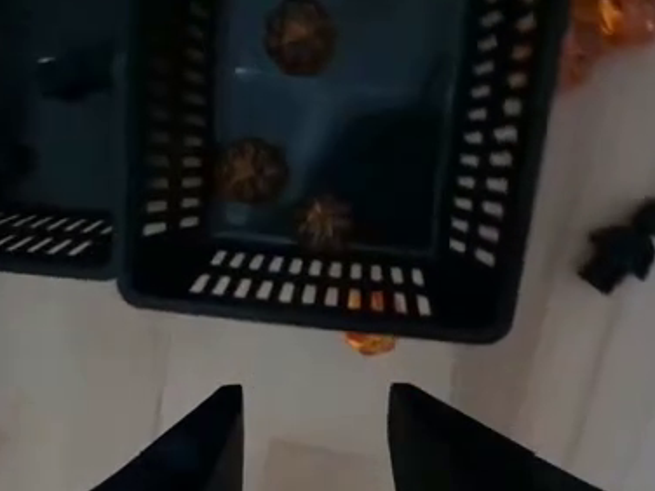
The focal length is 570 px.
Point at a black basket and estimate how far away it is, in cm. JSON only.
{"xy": [450, 56], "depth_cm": 18.8}
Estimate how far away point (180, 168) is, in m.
0.190
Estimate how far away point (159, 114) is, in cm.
17.3
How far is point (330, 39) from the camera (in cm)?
19.2
